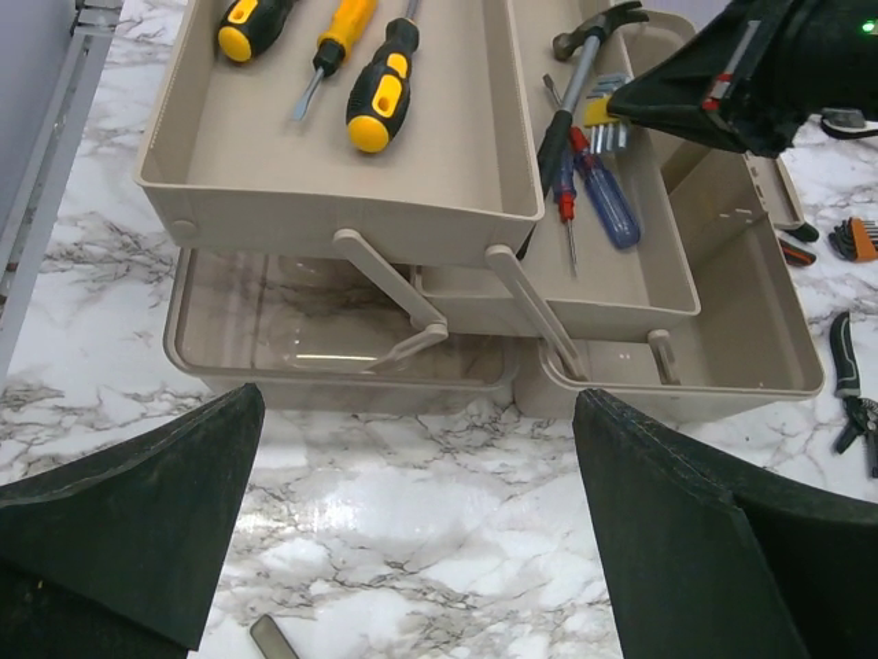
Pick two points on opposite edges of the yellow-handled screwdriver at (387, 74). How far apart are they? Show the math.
Actual span ≈ 2.4 cm
Endpoints: (365, 67), (409, 82)
Span in pixels = √((409 − 365)² + (82 − 67)²) = 46 px
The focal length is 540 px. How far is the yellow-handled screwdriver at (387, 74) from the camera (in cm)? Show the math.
Distance from the camera = focal length × actual span ÷ span in pixels = 540 × 2.4 ÷ 46 = 28.2 cm
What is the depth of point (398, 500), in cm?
39.6
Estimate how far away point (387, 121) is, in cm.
26.6
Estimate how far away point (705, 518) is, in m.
0.076
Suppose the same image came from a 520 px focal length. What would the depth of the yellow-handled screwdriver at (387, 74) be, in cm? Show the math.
Distance from the camera = focal length × actual span ÷ span in pixels = 520 × 2.4 ÷ 46 = 27.1 cm
